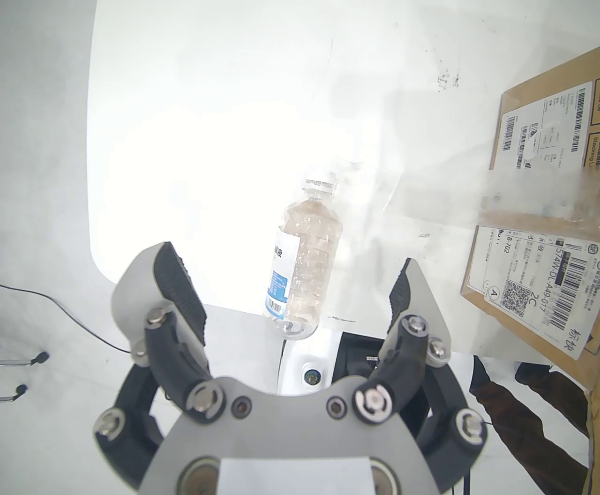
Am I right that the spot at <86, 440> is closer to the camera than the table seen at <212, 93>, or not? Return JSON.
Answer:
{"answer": false}
